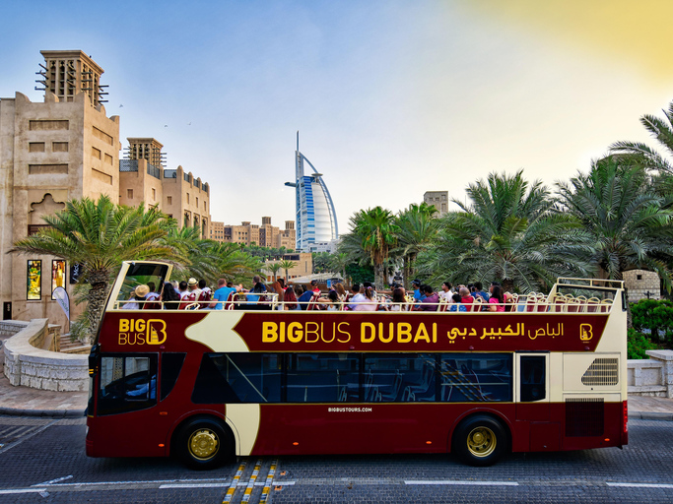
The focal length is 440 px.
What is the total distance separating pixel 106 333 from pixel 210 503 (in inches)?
114

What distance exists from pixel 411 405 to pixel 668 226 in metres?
13.4

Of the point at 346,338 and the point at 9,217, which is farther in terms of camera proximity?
the point at 9,217

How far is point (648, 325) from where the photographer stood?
57.9ft

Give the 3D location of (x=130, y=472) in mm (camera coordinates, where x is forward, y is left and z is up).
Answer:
(6927, 3201, -3432)

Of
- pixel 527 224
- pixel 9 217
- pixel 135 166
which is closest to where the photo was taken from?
pixel 527 224

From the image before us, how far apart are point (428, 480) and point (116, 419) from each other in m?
4.80

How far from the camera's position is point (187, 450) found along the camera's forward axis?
6.88 metres

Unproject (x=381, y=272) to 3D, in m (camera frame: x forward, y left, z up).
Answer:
(35.51, -3.70, -1.65)

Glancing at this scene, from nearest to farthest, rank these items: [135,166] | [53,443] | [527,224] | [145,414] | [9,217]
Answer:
[145,414] < [53,443] < [527,224] < [9,217] < [135,166]

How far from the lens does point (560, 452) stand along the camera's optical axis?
7755 millimetres

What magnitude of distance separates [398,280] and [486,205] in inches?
1603

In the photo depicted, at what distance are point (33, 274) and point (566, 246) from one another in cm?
3309

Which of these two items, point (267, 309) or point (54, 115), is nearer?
point (267, 309)

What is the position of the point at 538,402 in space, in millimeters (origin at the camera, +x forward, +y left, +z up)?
(6965, -3241, -2410)

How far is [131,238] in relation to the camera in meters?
16.6

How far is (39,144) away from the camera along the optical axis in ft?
103

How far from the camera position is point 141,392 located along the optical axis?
679cm

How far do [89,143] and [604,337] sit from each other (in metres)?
35.4

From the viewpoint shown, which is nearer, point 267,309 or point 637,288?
point 267,309

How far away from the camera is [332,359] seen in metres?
6.89

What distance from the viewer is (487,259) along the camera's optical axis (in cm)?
1610

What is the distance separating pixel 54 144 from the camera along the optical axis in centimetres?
3158
